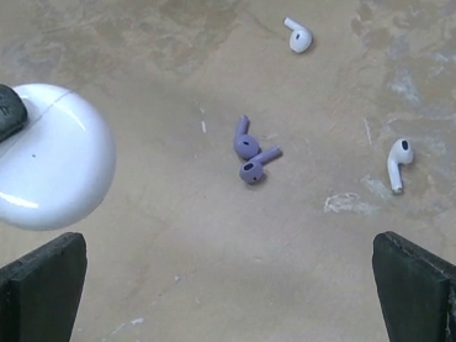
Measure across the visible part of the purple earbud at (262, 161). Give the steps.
Physical size ≈ 3.2 cm
Edge pixels: (244, 180), (277, 147)
Size in the image = √((277 − 244)² + (180 − 147)²) = 47 px
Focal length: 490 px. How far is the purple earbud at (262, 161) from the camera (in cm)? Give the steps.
Distance from the camera = focal length × physical size ÷ size in the image = 490 × 3.2 ÷ 47 = 33.4 cm
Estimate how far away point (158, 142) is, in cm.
35.5
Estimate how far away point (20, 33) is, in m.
0.440
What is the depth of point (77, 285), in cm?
14.1
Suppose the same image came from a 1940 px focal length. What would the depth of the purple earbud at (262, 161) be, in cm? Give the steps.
Distance from the camera = focal length × physical size ÷ size in the image = 1940 × 3.2 ÷ 47 = 132.1 cm
